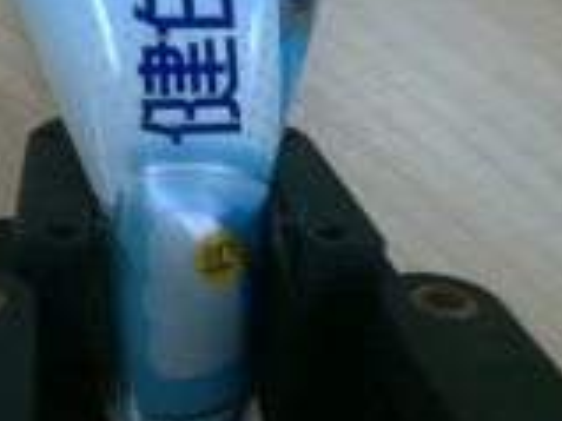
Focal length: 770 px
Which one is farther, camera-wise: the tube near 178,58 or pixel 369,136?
That's pixel 369,136.
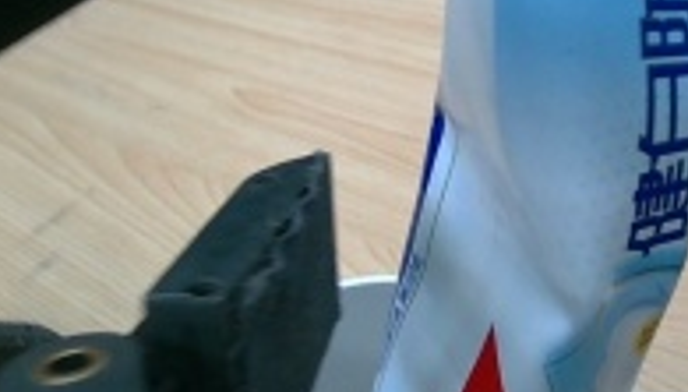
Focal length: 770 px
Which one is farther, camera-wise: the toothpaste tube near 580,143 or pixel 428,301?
That's pixel 428,301.
